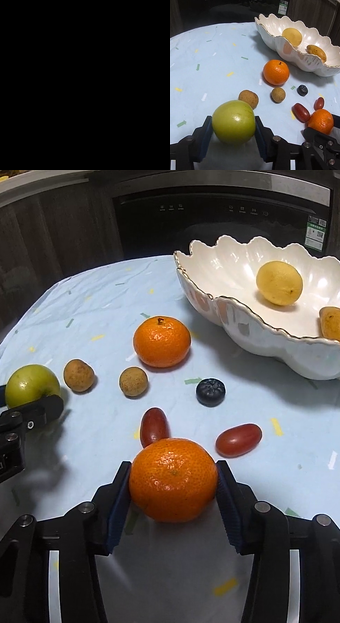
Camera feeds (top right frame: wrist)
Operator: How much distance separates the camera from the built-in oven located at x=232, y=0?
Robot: 40 centimetres
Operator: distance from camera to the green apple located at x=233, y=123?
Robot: 9 centimetres
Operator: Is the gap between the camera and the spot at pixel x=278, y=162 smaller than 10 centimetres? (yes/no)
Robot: yes
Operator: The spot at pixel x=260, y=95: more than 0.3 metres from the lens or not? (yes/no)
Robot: no
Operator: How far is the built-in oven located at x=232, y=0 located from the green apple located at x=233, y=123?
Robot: 56 centimetres
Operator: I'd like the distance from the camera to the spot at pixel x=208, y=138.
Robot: 8 centimetres
